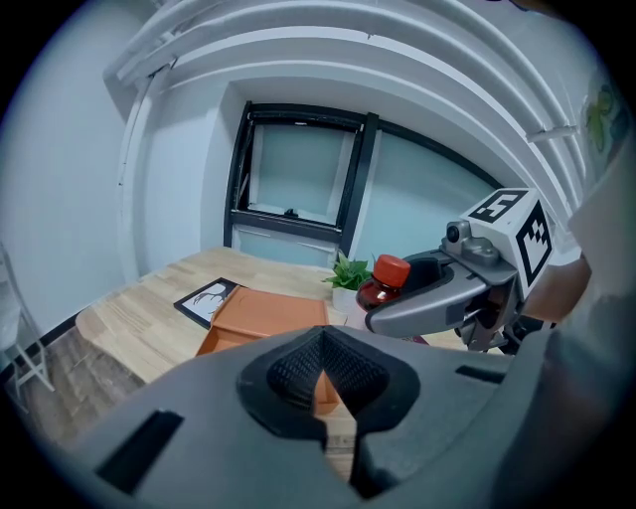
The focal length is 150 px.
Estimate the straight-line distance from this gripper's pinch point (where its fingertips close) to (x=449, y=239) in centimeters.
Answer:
15.2

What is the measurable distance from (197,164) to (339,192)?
39.52 inches

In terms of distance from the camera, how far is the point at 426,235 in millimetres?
1098

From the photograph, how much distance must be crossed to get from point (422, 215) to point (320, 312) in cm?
118.0

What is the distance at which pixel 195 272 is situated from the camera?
497mm

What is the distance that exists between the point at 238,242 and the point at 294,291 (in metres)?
0.884

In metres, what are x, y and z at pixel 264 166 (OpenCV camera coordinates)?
(-0.446, -0.712, 1.079)

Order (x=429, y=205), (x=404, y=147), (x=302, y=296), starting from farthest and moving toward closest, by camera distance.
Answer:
(x=429, y=205) > (x=404, y=147) > (x=302, y=296)

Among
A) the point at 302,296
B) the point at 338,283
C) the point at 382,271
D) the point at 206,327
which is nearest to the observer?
the point at 382,271

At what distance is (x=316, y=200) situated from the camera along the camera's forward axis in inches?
46.20

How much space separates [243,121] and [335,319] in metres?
1.367

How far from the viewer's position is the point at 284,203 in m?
1.197

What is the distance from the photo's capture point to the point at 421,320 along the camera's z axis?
0.305ft

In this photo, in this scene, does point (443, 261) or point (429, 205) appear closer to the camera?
point (443, 261)

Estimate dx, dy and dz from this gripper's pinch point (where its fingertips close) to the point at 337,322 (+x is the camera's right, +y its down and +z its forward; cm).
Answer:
(4.5, 15.5, 32.1)

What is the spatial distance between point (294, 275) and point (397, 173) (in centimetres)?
103.7

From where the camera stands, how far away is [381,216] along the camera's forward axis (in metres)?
1.081

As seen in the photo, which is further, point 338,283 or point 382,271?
point 338,283

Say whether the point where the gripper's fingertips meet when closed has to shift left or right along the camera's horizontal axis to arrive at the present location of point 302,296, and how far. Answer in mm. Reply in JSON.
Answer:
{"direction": "left", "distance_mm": 70}

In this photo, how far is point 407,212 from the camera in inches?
41.68

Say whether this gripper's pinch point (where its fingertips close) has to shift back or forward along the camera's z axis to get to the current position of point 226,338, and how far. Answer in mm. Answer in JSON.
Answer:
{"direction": "forward", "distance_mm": 164}

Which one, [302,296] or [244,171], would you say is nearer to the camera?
[302,296]

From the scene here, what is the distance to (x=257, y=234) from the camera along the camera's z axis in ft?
3.740

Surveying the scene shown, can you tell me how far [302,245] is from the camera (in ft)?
3.791

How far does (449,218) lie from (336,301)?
1.300 meters

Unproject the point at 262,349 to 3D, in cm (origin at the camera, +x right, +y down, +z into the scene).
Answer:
(-2.9, 4.8, 6.6)

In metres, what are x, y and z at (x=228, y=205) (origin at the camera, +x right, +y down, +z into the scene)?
(-0.683, -0.364, 0.989)
